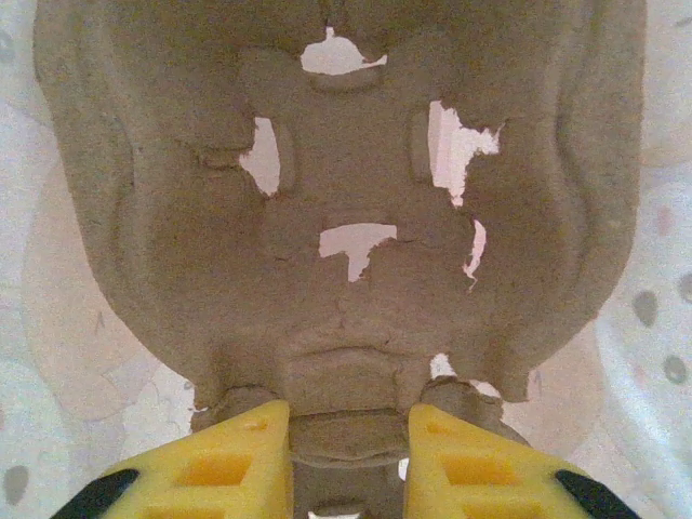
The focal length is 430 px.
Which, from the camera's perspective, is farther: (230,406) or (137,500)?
(230,406)

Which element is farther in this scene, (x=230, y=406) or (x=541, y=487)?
(x=230, y=406)

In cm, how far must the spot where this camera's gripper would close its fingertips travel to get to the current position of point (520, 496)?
4.3

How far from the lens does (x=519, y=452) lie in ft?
0.227

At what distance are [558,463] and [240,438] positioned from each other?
5.2 cm

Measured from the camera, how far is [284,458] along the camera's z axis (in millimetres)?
76

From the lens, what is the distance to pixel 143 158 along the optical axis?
78 millimetres

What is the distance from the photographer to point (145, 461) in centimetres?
6.6

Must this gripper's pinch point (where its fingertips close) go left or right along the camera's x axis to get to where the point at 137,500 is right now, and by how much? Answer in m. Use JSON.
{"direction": "left", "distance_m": 0.029}

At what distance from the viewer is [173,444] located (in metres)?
0.072

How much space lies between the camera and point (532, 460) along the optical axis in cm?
6.7

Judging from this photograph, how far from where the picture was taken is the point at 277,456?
0.228 ft

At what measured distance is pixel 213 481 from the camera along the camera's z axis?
0.070m

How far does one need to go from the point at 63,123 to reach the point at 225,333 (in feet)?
0.165

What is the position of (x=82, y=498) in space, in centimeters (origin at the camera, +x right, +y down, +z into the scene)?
(-3.5, 3.2, 5.7)

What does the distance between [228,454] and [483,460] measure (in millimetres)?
43

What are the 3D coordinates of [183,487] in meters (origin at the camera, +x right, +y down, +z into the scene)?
(-0.023, 0.032, 0.060)

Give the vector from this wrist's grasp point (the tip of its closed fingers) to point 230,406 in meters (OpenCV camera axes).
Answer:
(-0.027, -0.003, 0.005)

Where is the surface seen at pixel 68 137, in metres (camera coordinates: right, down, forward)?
(-0.049, -0.022, 0.074)

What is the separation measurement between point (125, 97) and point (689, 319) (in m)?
0.267

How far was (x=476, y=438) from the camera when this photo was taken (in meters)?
0.074

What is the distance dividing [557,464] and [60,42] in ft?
0.348
